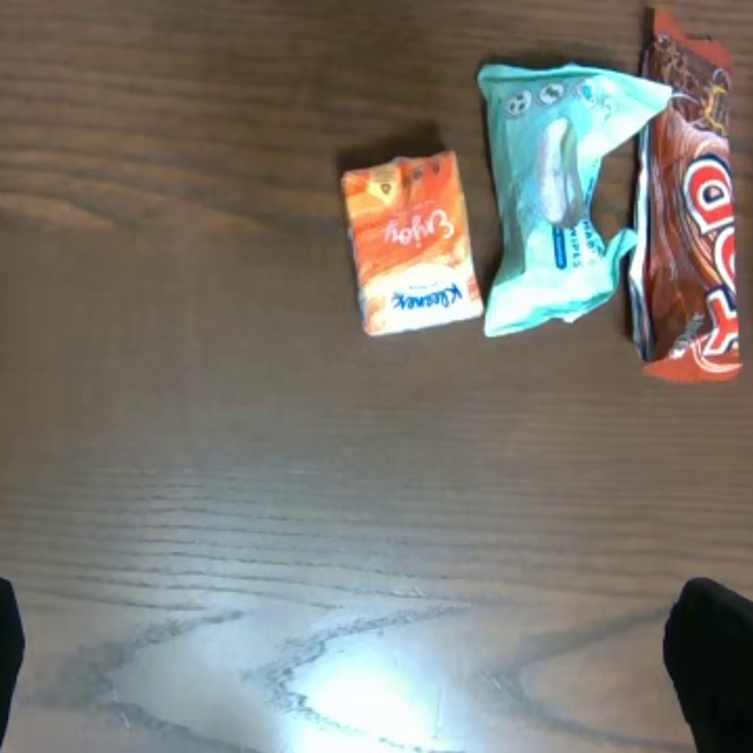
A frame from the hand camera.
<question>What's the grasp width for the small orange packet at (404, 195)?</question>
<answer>Approximately 4.9 centimeters.</answer>
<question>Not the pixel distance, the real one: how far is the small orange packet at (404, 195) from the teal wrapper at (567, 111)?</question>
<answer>Close to 7.6 centimeters.</answer>
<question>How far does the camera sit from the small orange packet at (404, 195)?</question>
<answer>It's 29.5 centimeters away.</answer>
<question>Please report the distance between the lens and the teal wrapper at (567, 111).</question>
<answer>I'd estimate 28.5 centimeters.</answer>
